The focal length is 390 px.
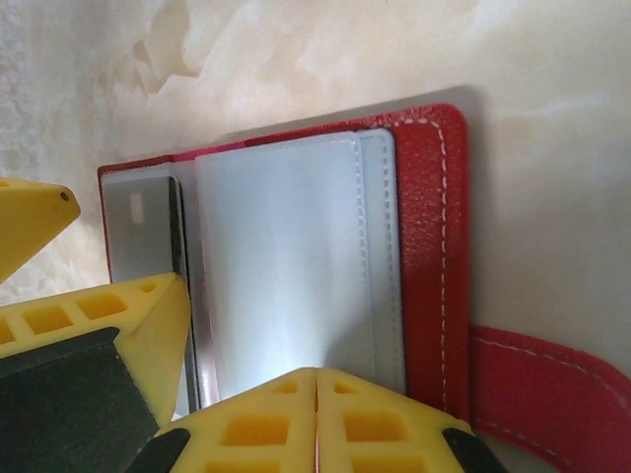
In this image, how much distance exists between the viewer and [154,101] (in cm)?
14.1

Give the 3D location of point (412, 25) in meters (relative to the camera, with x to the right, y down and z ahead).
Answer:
(0.019, -0.042, 0.074)

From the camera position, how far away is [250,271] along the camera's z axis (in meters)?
0.103

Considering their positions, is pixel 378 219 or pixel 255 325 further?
pixel 255 325

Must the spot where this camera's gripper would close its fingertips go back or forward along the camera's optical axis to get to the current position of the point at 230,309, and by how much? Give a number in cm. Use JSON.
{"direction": "forward", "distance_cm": 1.9}

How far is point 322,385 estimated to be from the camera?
0.261ft

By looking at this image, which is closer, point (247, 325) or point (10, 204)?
point (247, 325)

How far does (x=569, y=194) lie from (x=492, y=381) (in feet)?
0.120

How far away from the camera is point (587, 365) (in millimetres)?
62

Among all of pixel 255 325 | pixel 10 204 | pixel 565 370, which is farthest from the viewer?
pixel 10 204

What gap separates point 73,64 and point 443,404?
0.217m

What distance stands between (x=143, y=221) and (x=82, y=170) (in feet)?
0.291

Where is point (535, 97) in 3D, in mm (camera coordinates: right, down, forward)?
(36, -23, 63)

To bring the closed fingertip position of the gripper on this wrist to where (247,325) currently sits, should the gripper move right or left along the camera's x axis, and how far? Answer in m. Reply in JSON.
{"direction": "left", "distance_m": 0.019}

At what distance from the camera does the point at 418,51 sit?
7.4 centimetres

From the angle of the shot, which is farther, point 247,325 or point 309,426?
point 247,325

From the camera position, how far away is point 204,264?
0.384ft

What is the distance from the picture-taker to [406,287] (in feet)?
0.255

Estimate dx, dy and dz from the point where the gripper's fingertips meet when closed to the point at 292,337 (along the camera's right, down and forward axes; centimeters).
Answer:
(-0.6, -1.1, 0.4)

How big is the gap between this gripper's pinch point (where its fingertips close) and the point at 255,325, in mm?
24

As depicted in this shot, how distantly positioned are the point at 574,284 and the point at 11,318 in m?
0.111

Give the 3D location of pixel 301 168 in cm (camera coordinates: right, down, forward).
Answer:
(-0.3, -1.6, 8.8)

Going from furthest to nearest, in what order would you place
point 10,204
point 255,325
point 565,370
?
point 10,204 → point 255,325 → point 565,370

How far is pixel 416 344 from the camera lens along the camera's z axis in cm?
7.8

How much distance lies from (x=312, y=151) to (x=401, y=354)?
47 mm

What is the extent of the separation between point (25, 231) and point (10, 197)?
0.016 m

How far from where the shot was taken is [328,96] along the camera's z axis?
3.54 inches
